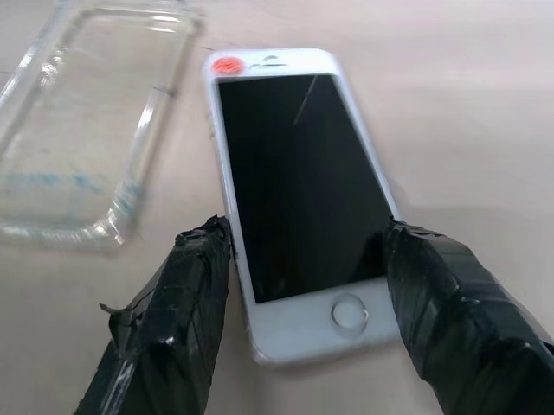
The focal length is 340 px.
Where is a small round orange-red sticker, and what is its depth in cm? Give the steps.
Location: (227, 65)
Opposite edges: (211, 67), (243, 64)
Apparent size = √((243 - 211)² + (67 - 64)²) = 32 px
Actual size ≈ 1.3 cm
Distance from the camera = focal length × actual size / apparent size = 340 × 1.3 / 32 = 13.8 cm
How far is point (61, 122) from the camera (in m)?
0.13
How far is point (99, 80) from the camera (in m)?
0.14
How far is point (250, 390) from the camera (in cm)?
8.7
